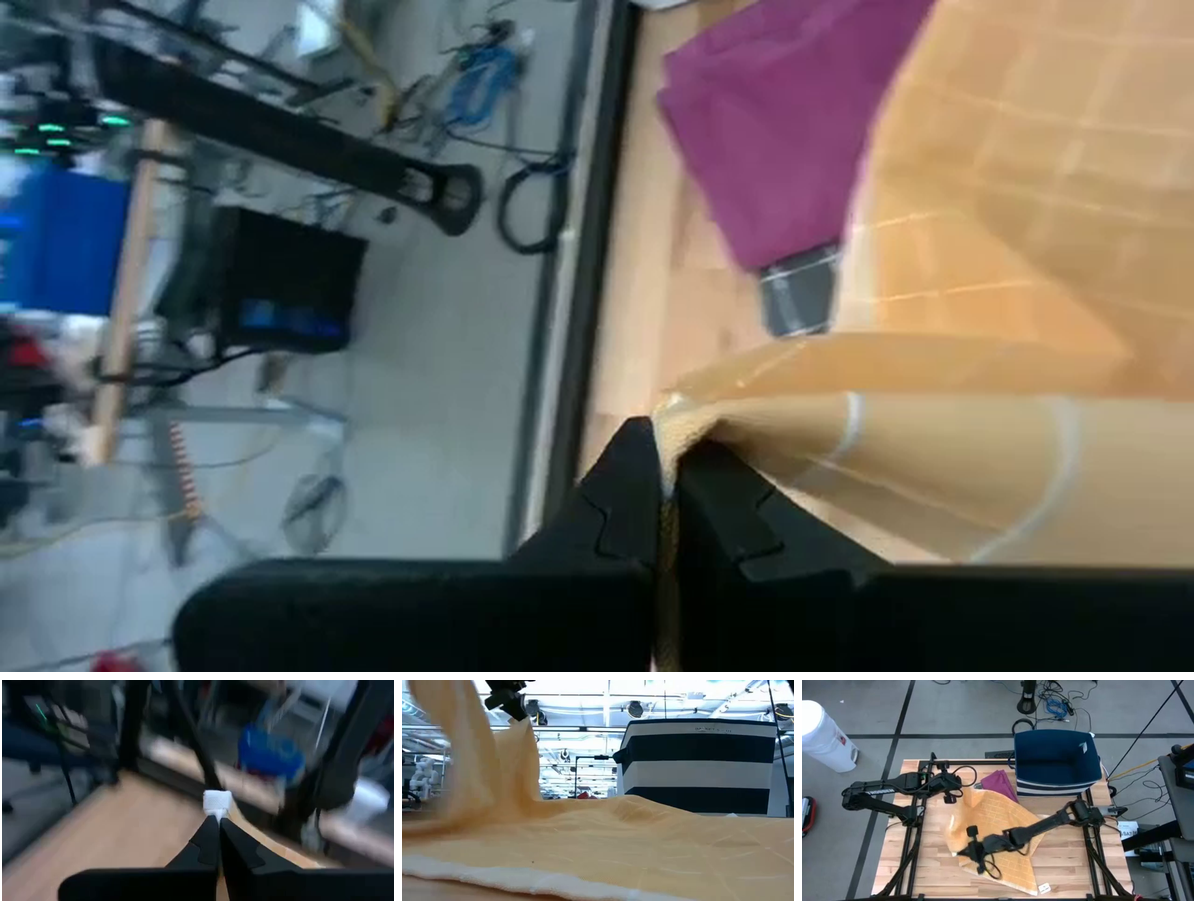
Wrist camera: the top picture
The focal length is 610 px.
<question>Which is nearer to us in this shot, the grey cloth seen at (803, 296) or the surface at (541, 74)?
1. the surface at (541, 74) 2. the grey cloth seen at (803, 296)</question>
<answer>2</answer>
<question>How far does the camera sit from the surface at (242, 384)?
1. 3.1 metres 2. 5.4 metres</question>
<answer>1</answer>
<question>How far from the camera would you say the surface at (599, 300) is?
1. 0.2 metres 2. 0.4 metres</question>
<answer>2</answer>
<question>From the camera, how far is the surface at (631, 59)?
1. 0.9 metres 2. 0.2 metres 3. 0.5 metres</question>
<answer>3</answer>
<question>Relative to the camera, is the surface at (112, 287) farther off than the surface at (175, 46)?
1. No 2. Yes</question>
<answer>1</answer>
<question>Give the depth of the surface at (74, 449) relative to the camera.
1. 0.9 metres 2. 0.4 metres 3. 1.9 metres 4. 0.2 metres</question>
<answer>3</answer>
<question>Roughly how far is the surface at (541, 74) from the grey cloth seen at (803, 296) in the actual scene?
1. 1.7 metres 2. 3.3 metres 3. 6.2 metres 4. 0.9 metres</question>
<answer>1</answer>
